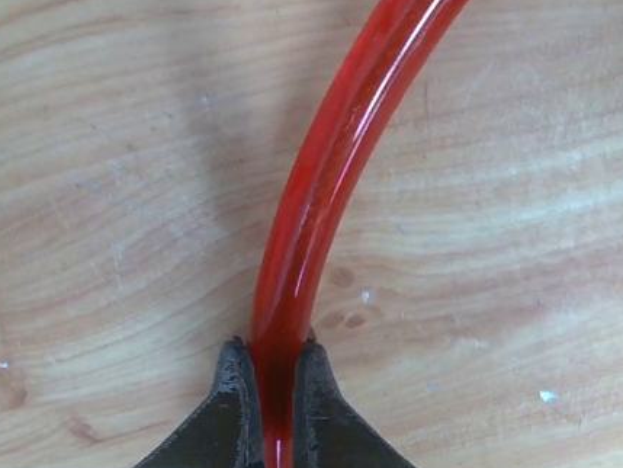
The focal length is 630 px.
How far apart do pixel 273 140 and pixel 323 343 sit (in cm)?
4.9

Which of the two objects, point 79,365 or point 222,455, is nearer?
point 222,455

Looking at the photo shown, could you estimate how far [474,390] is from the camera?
5.94 inches

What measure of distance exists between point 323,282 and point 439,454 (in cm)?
5.4

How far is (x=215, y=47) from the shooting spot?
0.434 feet

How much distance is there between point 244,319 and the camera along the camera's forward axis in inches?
5.80

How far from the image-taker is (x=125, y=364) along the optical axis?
15.1cm

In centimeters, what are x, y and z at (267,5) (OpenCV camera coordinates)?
(-0.9, -4.6, 13.0)

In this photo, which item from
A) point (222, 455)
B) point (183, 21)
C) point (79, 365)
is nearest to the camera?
point (222, 455)

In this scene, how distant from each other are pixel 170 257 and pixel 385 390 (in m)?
0.060

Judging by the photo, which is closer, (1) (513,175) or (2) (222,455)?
(2) (222,455)

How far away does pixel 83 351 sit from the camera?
0.493 feet

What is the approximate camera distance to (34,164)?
0.139 metres

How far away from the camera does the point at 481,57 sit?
5.20 inches

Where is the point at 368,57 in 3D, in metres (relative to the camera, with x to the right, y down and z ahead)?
(0.010, -0.032, 0.118)

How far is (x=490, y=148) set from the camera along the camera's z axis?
13.7cm

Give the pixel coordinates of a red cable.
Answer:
(343,144)

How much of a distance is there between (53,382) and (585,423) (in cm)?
13.2
